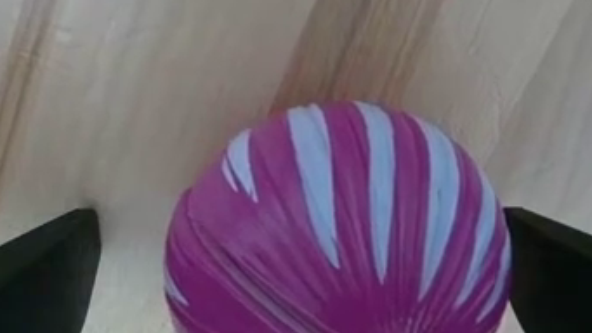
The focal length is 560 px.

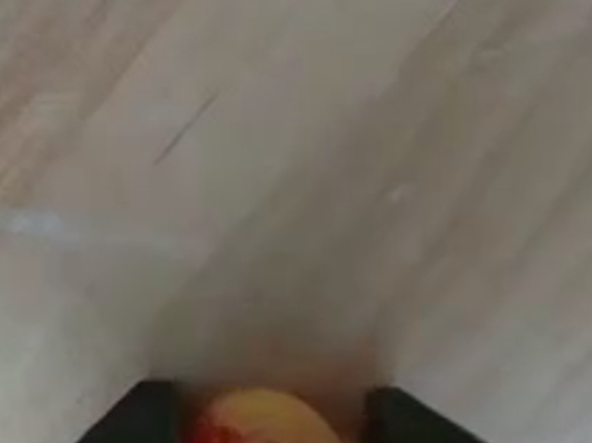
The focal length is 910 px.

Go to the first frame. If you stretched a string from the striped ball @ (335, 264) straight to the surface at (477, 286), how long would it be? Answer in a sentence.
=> The distance is about 0.9 inches.
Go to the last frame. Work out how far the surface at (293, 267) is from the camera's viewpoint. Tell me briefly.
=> About 3.9 inches.
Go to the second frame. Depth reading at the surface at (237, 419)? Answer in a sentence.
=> The depth is 3.7 inches.
